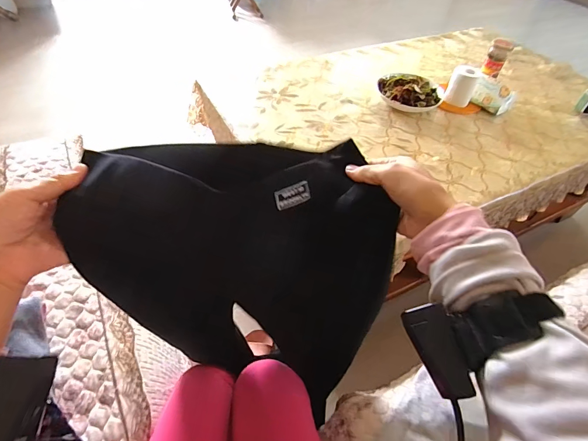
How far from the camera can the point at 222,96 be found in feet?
3.33

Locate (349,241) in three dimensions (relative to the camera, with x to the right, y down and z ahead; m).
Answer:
(0.093, 0.035, 0.583)

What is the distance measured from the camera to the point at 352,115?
99.7cm

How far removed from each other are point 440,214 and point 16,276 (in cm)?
35.2

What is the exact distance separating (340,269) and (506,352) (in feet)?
1.19

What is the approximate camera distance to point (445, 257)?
0.942 ft

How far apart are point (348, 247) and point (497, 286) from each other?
331 millimetres

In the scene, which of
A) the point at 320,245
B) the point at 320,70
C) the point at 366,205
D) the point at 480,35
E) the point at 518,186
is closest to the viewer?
the point at 366,205

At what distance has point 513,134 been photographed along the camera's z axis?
985 millimetres

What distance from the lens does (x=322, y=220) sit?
60.5 cm

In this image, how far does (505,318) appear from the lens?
0.24 m

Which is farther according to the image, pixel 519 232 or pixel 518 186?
pixel 519 232

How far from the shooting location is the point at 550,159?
36.03 inches

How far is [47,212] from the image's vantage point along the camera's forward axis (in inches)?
12.03

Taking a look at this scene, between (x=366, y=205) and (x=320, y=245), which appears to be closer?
(x=366, y=205)

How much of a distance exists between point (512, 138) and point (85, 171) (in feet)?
3.43

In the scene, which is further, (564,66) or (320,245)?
(564,66)

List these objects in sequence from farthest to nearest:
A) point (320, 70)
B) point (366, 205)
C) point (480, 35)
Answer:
point (480, 35) > point (320, 70) > point (366, 205)

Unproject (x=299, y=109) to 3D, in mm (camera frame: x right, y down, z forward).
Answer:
(16, -323, 1002)

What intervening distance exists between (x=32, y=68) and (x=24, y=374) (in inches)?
107.81

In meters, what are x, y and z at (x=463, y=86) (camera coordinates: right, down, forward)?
(0.500, -0.394, 1.017)

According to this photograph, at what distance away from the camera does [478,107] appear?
106.5cm

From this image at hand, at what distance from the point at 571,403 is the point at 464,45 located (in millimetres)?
1557
